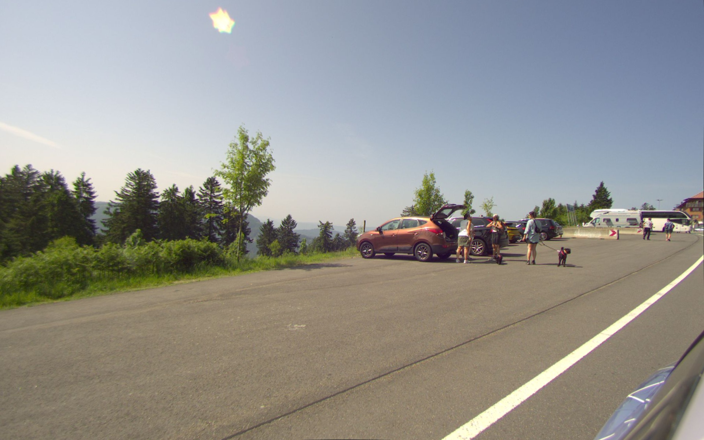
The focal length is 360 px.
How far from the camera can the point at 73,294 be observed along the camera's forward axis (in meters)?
8.25

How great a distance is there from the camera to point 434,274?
9773 mm

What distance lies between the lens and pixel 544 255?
48.4ft

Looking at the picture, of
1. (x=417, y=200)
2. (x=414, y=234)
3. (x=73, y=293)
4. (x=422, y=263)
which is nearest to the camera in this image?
(x=73, y=293)

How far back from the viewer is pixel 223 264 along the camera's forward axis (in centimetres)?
1227

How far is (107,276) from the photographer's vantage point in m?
11.0

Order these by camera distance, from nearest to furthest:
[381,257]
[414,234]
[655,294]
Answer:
[655,294], [414,234], [381,257]

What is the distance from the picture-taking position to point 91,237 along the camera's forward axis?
243 ft

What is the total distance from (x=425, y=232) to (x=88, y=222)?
270 feet

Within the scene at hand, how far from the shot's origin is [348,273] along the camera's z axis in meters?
10.3

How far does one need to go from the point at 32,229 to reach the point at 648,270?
2747 inches

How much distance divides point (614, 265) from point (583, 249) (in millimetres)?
6786

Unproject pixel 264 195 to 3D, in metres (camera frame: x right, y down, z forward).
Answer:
(-3.06, -0.74, 13.48)

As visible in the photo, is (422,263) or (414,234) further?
(414,234)

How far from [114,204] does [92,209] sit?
4.33 meters

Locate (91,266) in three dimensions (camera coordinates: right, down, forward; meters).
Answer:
(-6.57, 1.25, 9.34)

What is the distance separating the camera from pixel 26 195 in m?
66.8

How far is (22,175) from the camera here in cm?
6669

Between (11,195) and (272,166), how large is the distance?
238ft

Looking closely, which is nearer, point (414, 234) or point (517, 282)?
point (517, 282)

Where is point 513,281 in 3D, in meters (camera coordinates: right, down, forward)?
(3.93, 1.50, 8.61)

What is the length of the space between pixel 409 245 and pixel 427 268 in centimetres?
263
